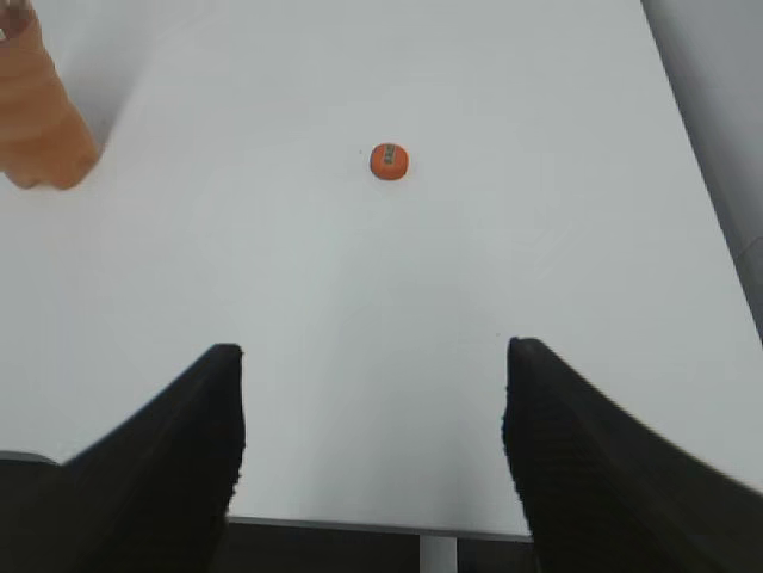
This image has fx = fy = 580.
If a person has spotted the bottle near (49, 148), is looking rightward in the picture the right advice for finding the orange cap near (388, 158)?
=> Yes.
Which way, right or left, should the view swing so the shot moves off the orange cap near (388, 158) and onto the bottle near (49, 148)?
=> Left.
